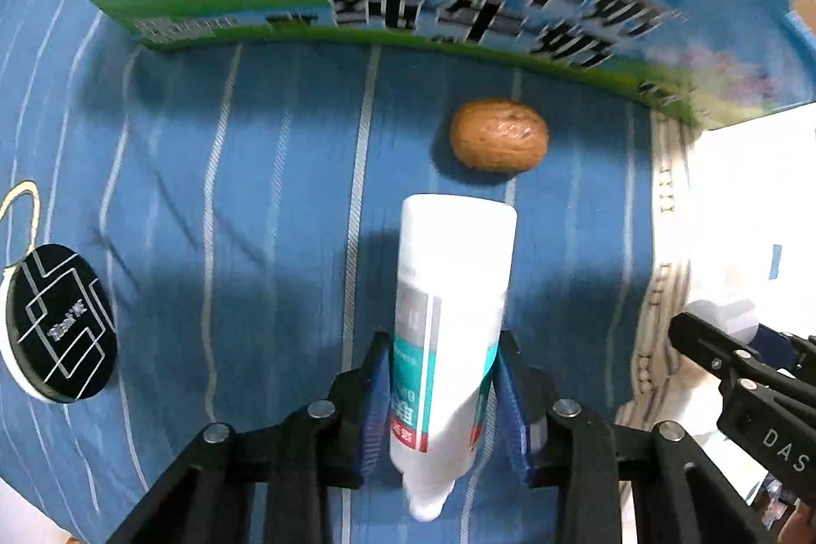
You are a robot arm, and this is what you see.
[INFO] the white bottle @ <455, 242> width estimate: 2.9 cm
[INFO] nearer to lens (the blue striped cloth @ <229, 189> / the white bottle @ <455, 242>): the white bottle
